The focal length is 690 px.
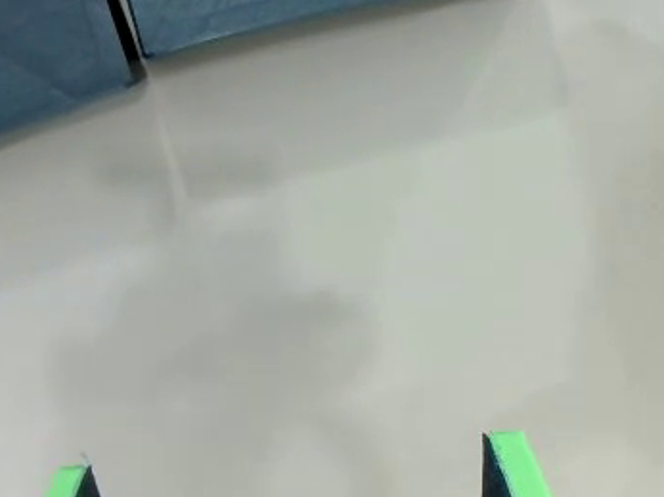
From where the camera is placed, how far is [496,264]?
372mm

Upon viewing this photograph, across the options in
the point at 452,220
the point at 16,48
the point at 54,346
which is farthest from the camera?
the point at 452,220

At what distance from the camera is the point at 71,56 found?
272 mm

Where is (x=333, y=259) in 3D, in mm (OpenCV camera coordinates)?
(1, 5, 359)

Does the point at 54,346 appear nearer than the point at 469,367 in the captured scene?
Yes

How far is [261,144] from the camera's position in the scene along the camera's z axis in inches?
13.83

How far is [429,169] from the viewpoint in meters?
0.365

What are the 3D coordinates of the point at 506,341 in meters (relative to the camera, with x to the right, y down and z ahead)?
(0.097, 0.051, 0.374)

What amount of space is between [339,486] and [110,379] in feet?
0.448

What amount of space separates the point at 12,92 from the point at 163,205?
10.1cm

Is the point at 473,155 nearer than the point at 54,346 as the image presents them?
No

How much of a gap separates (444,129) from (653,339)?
18.0 centimetres

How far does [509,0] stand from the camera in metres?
0.368

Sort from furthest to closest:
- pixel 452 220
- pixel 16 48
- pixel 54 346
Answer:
pixel 452 220 > pixel 54 346 > pixel 16 48

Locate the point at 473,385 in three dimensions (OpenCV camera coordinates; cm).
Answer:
(7.9, 7.5, 37.3)

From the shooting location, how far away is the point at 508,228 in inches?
14.65

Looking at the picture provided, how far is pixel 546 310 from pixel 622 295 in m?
0.052

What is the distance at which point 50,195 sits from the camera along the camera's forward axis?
33.6cm

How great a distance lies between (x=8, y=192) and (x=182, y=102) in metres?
0.103

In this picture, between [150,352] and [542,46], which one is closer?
[150,352]

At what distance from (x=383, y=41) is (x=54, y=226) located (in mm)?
198

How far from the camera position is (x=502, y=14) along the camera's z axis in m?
0.368

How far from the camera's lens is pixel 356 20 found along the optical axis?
35.6 centimetres
